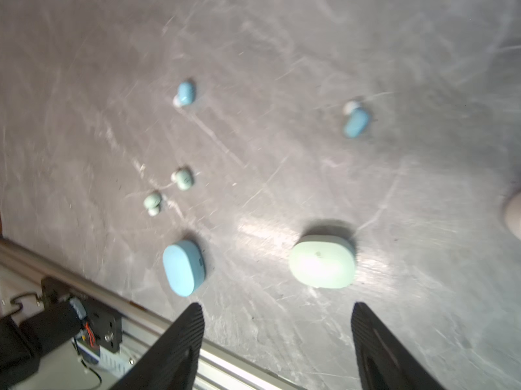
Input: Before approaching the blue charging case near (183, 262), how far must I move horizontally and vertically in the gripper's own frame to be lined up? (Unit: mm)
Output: 104 mm left and 95 mm down
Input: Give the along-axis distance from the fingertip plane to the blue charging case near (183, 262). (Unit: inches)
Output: 5.0 in
